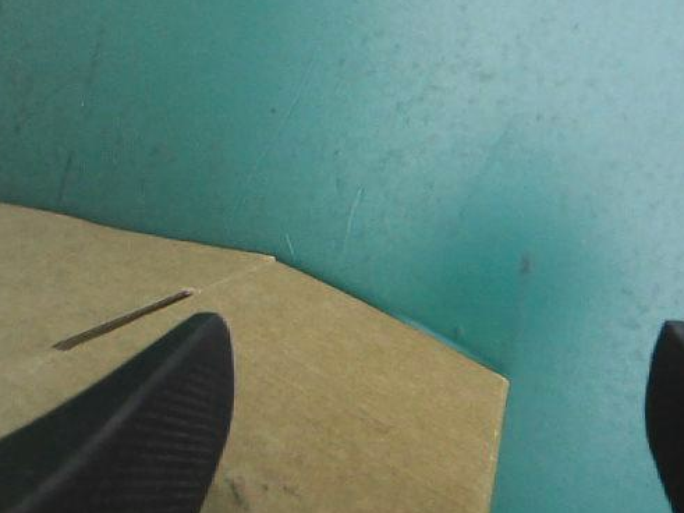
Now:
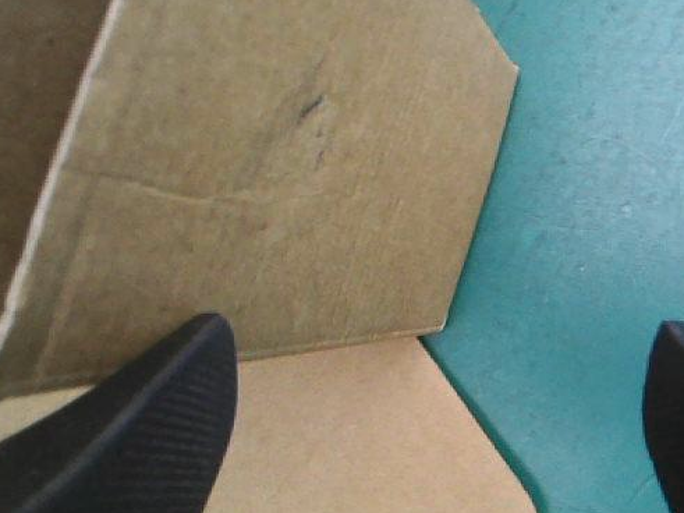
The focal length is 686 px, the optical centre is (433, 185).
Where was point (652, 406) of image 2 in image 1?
on the gripper
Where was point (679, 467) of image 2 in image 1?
on the gripper
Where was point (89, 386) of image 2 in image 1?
on the gripper
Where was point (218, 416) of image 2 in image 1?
on the gripper
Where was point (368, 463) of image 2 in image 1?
out of view
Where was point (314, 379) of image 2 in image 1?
out of view
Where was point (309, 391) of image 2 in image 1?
out of view
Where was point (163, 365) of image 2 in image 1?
on the gripper
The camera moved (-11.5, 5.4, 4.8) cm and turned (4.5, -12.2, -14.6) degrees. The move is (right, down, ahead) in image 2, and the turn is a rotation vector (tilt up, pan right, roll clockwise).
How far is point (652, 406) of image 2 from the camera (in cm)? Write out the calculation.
Same point in image 1: it moves with the camera, so can't triangulate
Estimated depth ≈ 11.8 cm
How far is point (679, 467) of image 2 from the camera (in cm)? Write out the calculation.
Same point in image 1: it moves with the camera, so can't triangulate
Estimated depth ≈ 10.7 cm
